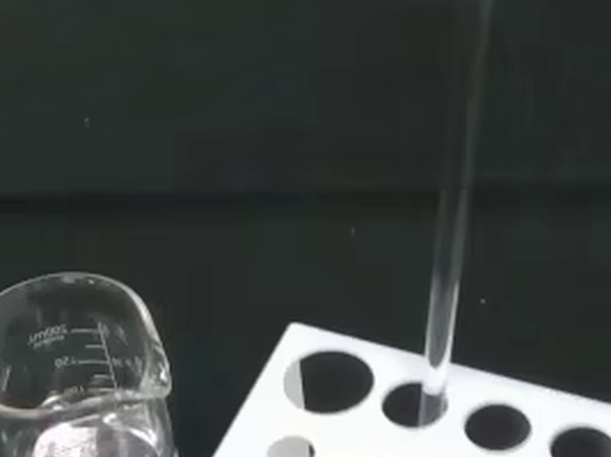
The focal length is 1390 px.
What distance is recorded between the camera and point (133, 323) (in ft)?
1.608

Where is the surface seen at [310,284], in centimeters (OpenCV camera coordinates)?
(0.2, 2.5, 62.5)

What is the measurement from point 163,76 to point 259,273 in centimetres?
16.2

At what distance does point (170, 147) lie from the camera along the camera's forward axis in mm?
704

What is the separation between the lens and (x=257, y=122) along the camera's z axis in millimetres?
715

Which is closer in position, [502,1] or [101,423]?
[101,423]

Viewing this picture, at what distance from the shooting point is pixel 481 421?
46.1 centimetres

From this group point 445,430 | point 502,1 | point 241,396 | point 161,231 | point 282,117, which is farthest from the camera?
point 502,1

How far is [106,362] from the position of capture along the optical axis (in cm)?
52.5

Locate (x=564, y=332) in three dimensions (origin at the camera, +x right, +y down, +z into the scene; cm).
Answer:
(11.0, 4.5, 59.3)

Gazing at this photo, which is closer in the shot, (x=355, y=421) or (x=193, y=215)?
(x=355, y=421)

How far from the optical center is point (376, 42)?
29.88 inches

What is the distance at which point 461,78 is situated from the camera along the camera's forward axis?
0.381 meters

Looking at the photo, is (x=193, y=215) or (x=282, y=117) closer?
(x=193, y=215)

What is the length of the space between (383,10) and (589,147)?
0.159 meters

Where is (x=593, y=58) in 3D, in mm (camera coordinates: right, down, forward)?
(150, -89, 734)

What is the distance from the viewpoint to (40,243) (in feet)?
2.158

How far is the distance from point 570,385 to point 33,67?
13.94 inches

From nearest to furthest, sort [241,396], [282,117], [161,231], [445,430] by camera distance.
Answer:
[445,430] → [241,396] → [161,231] → [282,117]

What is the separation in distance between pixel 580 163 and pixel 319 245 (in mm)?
135

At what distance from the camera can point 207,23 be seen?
0.781m

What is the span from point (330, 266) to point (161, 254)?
79 millimetres

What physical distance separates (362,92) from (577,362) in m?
0.211
